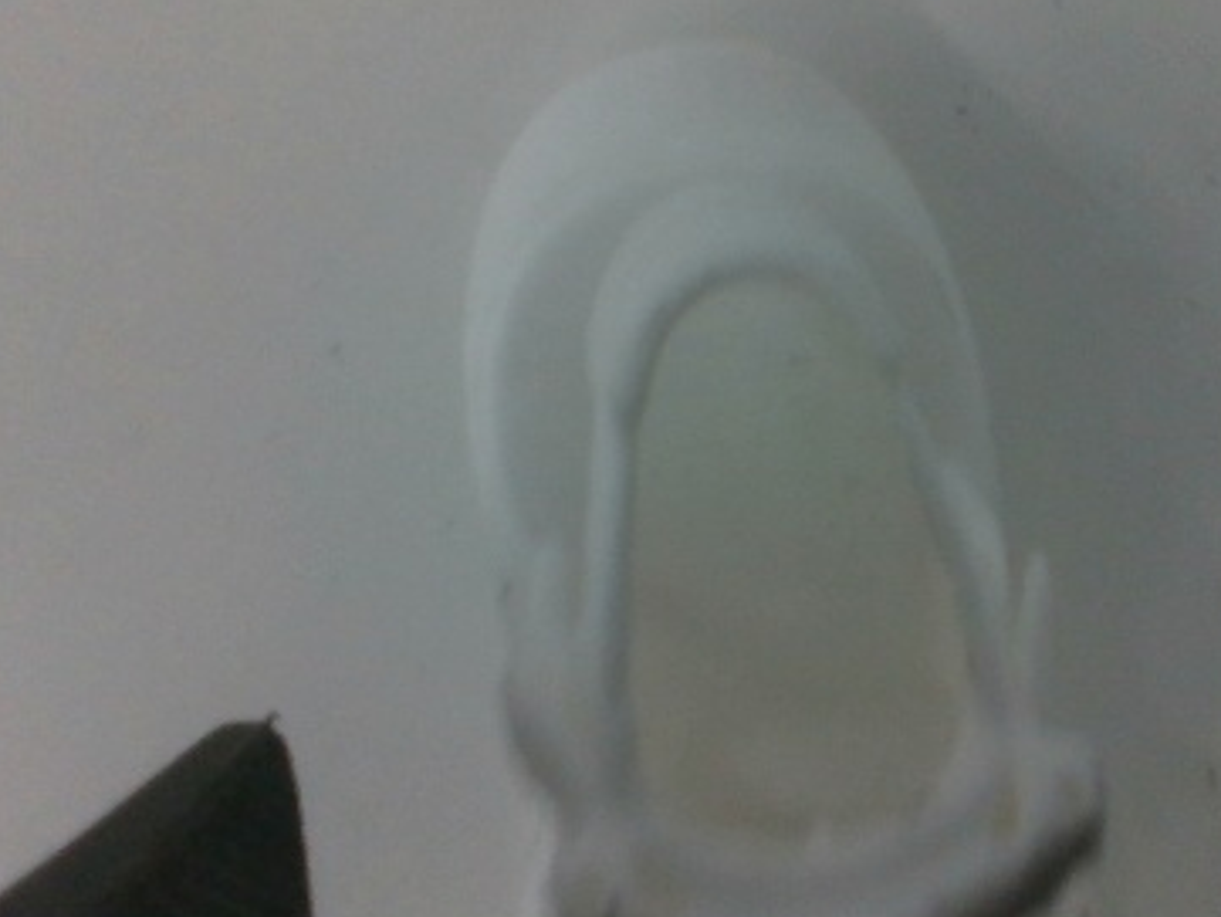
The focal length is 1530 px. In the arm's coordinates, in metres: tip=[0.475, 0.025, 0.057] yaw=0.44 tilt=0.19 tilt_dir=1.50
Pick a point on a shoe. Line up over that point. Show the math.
Shoe: at (759, 563)
Where the gripper would land: (728, 597)
Gap right in the image ≈ 0.004 m
Gap up in the image ≈ 0.003 m
Image right, in the arm's axes = (cos(yaw), sin(yaw)) = (cos(0.44), sin(0.44)) = (0.905, 0.426)
Image up, in the arm's axes = (-sin(yaw), cos(yaw)) = (-0.426, 0.905)
Move = gap right × image right + gap up × image up = 0.004 × (0.905, 0.426) + 0.003 × (-0.426, 0.905) = (0.002, 0.004) m
Goal = tip + move = (0.475, 0.025) + (0.002, 0.004) = (0.477, 0.029) m
Distance to move = √(0.002² + 0.004²) = 0.004 m
Lined up before moving (within 0.02 m)? 0.004 < 0.02, so yes
